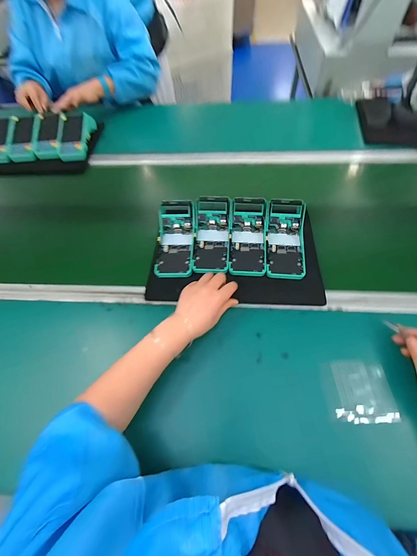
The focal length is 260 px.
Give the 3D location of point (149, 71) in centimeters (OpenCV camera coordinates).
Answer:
(-19.4, -68.4, 85.6)

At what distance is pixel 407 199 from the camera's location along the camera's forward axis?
2.071 feet

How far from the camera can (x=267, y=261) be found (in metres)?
0.52

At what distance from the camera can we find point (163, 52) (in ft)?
3.91

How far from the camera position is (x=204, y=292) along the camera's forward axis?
438 millimetres

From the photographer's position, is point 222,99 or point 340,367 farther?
point 222,99

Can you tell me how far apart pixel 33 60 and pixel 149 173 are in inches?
23.01

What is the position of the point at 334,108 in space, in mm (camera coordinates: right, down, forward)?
(423, -569, 869)

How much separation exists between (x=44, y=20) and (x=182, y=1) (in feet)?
2.78

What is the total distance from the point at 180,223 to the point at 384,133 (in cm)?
64.0

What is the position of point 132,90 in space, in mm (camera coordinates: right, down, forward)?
(-252, -624, 859)

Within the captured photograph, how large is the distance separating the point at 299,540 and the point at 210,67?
80.61 inches

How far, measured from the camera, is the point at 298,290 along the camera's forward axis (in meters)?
0.50

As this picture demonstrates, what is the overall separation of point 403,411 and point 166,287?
17.35 inches

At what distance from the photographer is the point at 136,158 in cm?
80.2

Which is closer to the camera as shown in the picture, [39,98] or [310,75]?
[39,98]

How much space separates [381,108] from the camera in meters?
0.75

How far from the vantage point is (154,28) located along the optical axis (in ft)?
3.60

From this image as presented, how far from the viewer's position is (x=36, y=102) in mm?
765

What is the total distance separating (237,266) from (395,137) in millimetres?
610

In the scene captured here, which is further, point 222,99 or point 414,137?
point 222,99

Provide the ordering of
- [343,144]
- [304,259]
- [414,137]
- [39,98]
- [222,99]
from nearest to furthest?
[304,259]
[414,137]
[39,98]
[343,144]
[222,99]

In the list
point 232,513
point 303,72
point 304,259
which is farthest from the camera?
point 303,72
